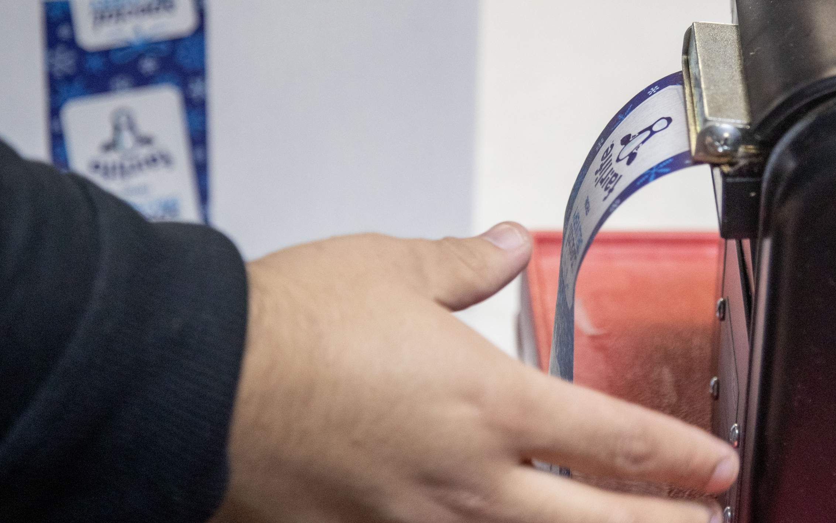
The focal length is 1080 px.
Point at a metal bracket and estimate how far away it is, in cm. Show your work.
Pixel: (716, 93)
Opposite edges: (705, 22), (724, 162)
Size in pixels = √((724 - 705)² + (162 - 22)²) = 141 px
True size ≈ 5.8 cm
Distance = focal length · true size / size in pixels = 1080 · 5.8 / 141 = 44.4 cm
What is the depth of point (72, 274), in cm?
40.9
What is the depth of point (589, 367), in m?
0.612
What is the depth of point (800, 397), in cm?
42.6
